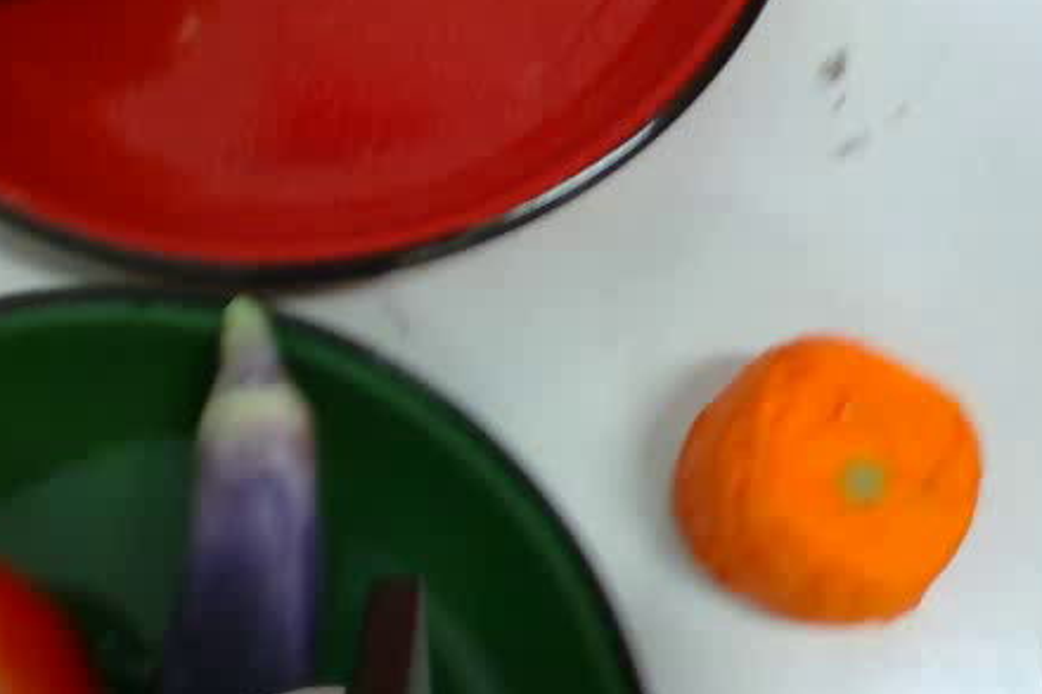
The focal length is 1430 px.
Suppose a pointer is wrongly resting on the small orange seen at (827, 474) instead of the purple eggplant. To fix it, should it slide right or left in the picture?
left
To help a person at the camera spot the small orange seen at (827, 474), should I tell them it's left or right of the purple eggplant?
right
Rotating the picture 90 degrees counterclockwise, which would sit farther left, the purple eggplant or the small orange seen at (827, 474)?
the small orange
